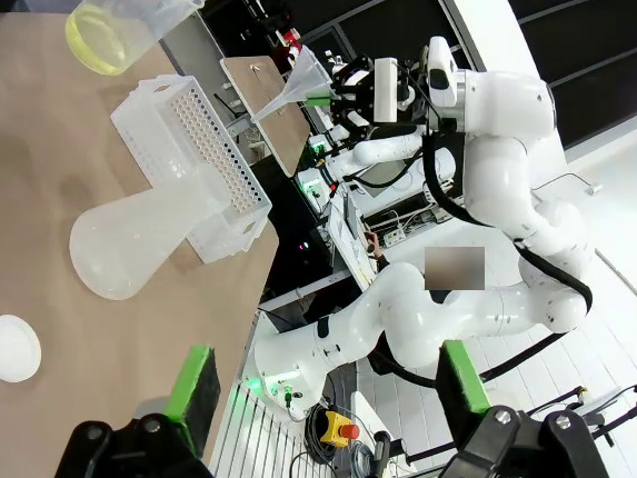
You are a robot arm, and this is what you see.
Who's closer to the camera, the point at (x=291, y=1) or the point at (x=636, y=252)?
point at (x=636, y=252)

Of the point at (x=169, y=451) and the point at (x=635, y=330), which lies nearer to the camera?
point at (x=169, y=451)

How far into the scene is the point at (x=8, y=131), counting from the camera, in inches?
13

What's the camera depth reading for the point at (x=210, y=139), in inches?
28

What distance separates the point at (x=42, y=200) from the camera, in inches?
14

